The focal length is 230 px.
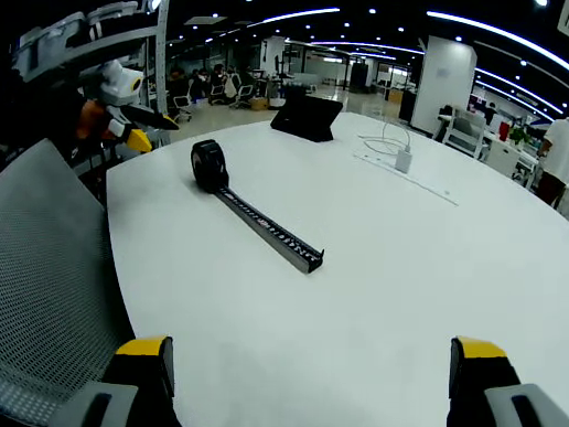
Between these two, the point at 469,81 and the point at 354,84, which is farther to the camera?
the point at 354,84

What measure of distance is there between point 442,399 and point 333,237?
250 millimetres

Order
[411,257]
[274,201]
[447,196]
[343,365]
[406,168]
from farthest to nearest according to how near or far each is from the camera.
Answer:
[406,168] > [447,196] > [274,201] > [411,257] > [343,365]

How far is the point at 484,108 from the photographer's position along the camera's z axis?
3.85m

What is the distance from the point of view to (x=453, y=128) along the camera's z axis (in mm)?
2232

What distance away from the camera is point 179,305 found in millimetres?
225

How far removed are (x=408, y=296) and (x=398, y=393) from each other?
120 millimetres

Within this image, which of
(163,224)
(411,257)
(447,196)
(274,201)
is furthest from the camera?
(447,196)

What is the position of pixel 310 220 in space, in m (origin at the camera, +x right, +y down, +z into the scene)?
(0.039, 0.010, 0.354)

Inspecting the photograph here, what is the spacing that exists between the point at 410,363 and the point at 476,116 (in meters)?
3.09

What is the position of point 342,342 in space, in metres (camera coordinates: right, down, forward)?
(0.054, 0.123, 0.194)

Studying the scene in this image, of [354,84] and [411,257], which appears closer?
[411,257]

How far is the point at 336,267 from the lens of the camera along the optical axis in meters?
0.27

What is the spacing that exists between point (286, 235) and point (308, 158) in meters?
0.31

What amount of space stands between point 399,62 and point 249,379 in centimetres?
716.6

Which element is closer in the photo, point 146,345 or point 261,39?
point 146,345

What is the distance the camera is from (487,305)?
208 millimetres

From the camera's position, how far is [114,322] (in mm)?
202

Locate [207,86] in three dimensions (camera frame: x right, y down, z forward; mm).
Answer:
(-1858, -3018, 4772)

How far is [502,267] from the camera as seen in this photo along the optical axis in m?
0.26

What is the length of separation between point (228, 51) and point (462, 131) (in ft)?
19.76

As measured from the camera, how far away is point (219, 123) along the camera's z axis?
3.76 m

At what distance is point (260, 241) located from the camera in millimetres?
312
